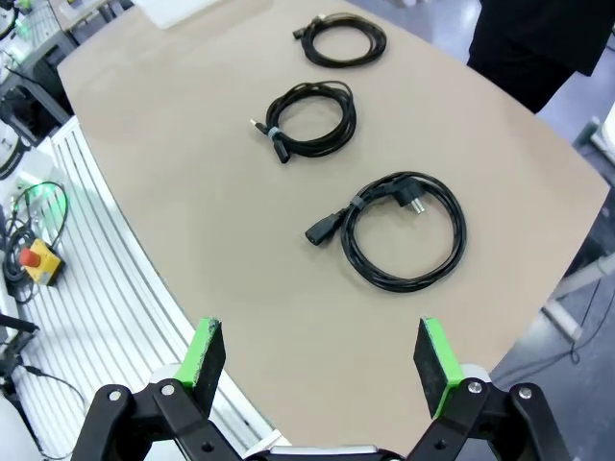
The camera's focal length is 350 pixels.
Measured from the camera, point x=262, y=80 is 22 inches away.
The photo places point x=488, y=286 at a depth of 15 inches.
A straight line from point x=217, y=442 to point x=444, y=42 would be 88 inches long.
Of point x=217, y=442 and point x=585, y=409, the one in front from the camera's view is point x=217, y=442.
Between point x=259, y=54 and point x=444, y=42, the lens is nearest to point x=259, y=54.
